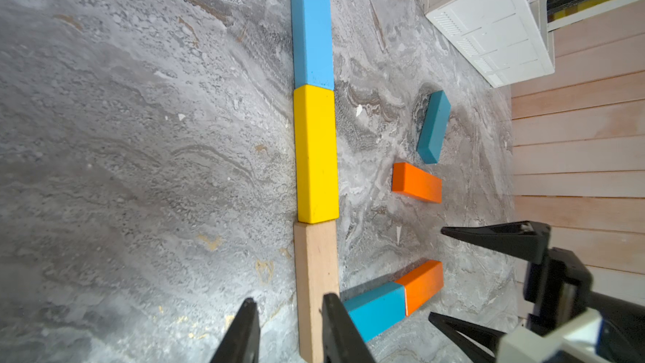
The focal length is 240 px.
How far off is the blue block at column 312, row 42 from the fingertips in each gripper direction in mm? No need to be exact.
15 millimetres right / 83 millimetres up / 129 millimetres forward
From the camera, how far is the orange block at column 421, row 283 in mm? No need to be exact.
roughly 258 millimetres
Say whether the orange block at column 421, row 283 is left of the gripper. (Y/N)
N
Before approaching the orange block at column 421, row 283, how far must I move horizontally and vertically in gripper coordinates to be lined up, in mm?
138 millimetres right / 132 millimetres down
